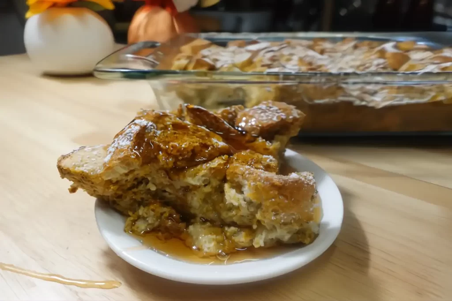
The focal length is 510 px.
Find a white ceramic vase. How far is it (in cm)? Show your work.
Position in the image: (68, 40)
Edge pixels: (24, 41), (113, 39)
Size in the image = √((113 - 24)² + (41 - 39)²) = 89 px
True size ≈ 11.2 cm
Distance from the camera = focal length · true size / size in the image = 510 · 11.2 / 89 = 64.2 cm
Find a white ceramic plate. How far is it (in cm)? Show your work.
Position in the image: (239, 269)
Edge pixels: (122, 258), (340, 223)
Size in the image = √((340 - 122)² + (258 - 223)²) = 221 px
True size ≈ 11.9 cm
Distance from the camera = focal length · true size / size in the image = 510 · 11.9 / 221 = 27.5 cm
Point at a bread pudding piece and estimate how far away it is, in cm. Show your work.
Position in the image: (202, 177)
Edge pixels: (57, 163), (314, 188)
Size in the image = √((314 - 57)² + (188 - 163)²) = 258 px
True size ≈ 15.6 cm
Distance from the camera = focal length · true size / size in the image = 510 · 15.6 / 258 = 30.8 cm
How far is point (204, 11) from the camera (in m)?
0.705
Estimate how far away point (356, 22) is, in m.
0.662
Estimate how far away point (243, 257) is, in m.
0.284
